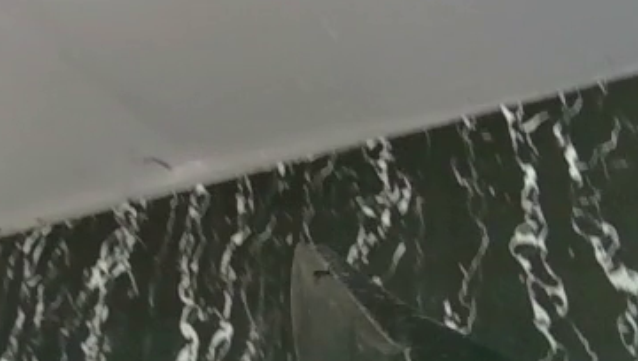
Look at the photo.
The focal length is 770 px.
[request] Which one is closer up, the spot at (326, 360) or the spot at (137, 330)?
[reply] spot at (326, 360)
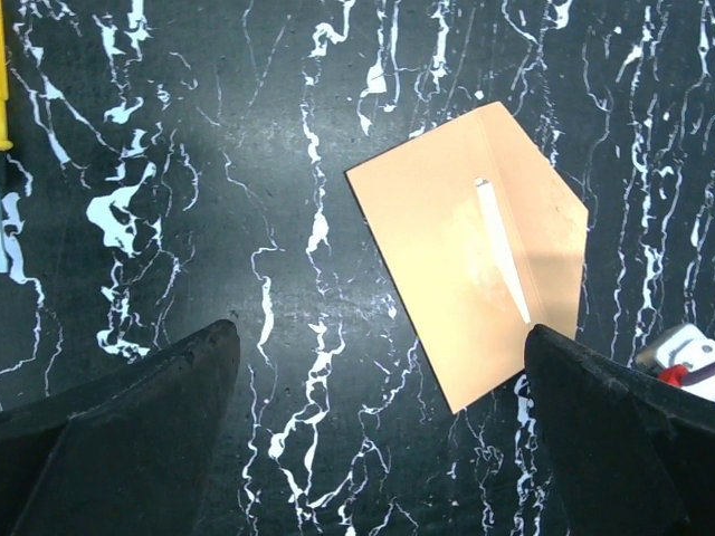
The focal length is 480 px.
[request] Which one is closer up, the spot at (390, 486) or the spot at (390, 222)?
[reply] spot at (390, 222)
